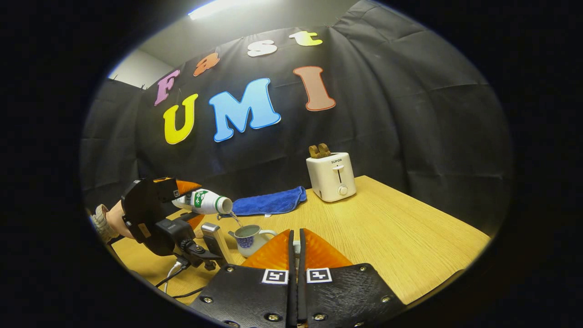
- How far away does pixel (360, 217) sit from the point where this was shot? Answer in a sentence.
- Pixel (360, 217) appears at a camera distance of 28.7 centimetres.
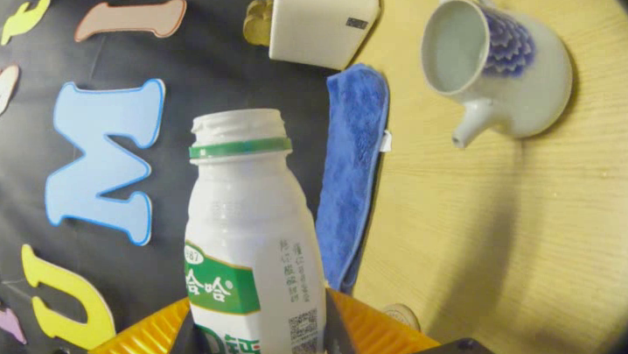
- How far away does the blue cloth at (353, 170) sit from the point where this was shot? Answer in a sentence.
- The blue cloth at (353, 170) appears at a camera distance of 37.8 centimetres.
